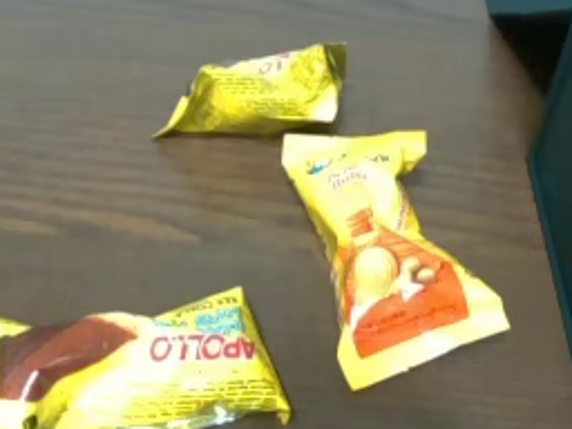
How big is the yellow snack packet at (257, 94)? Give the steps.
Real size ≈ 8.6 cm
Edges: (175, 109), (343, 80)
Apparent size = √((343 − 175)² + (109 − 80)²) = 170 px
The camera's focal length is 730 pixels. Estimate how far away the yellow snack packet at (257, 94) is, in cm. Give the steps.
Distance = focal length × real size ÷ apparent size = 730 × 8.6 ÷ 170 = 36.9 cm
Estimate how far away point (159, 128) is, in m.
0.374
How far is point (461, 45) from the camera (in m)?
0.454
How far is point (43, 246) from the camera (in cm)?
31.0
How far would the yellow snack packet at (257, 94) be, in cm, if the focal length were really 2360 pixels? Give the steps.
Distance = focal length × real size ÷ apparent size = 2360 × 8.6 ÷ 170 = 119.4 cm
